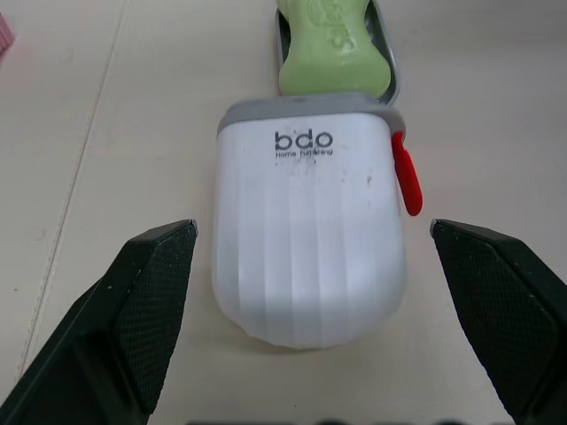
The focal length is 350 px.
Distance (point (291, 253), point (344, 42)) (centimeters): 9.8
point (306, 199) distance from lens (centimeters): 10.9
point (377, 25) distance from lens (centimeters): 17.4
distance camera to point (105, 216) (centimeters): 15.3
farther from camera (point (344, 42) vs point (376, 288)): point (344, 42)
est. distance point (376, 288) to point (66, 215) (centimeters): 13.8
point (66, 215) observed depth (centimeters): 15.5
